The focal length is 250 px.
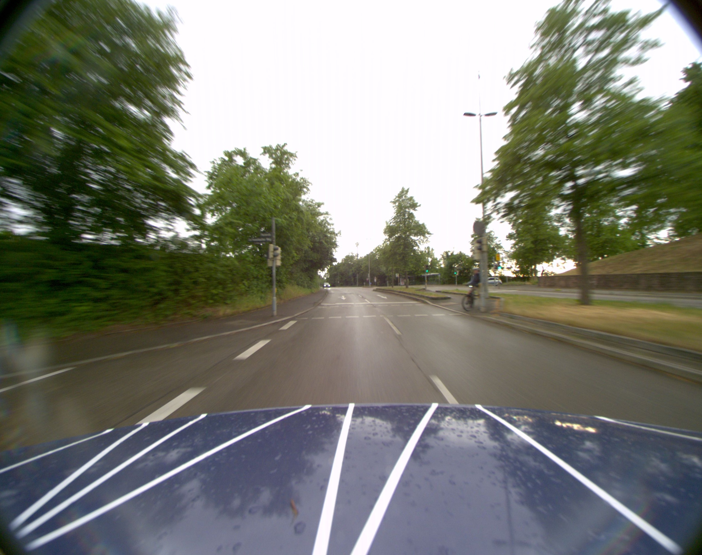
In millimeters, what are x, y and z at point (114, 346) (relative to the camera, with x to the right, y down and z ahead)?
(-5998, 1667, 6225)

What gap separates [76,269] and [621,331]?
530 inches

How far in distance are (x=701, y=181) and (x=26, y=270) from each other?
654 inches

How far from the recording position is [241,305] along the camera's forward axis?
37.4ft

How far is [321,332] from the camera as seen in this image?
7.97 meters

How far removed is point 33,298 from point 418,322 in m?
10.9

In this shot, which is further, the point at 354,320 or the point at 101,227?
the point at 354,320

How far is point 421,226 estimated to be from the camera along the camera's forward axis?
2656 cm

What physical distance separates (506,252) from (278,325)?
5727 centimetres

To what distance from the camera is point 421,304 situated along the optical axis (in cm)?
1584

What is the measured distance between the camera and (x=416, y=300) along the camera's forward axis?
17.0 m

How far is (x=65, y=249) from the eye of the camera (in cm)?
648

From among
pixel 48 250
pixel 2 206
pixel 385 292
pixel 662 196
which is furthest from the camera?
pixel 385 292

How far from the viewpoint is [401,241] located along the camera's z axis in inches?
1048

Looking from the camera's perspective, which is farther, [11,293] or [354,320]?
[354,320]

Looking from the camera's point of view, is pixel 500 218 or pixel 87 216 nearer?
pixel 87 216

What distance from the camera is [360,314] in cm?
1164

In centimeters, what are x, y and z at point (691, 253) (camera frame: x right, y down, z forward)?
(2388, -187, 1736)

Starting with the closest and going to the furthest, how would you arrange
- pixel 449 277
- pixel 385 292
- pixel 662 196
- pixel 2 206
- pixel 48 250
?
pixel 662 196 → pixel 48 250 → pixel 2 206 → pixel 385 292 → pixel 449 277

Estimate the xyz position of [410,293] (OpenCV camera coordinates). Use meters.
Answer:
(4.95, 1.15, 20.78)

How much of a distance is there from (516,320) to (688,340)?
3.30 meters

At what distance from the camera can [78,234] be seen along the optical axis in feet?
23.1

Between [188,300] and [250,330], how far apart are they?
2.71m
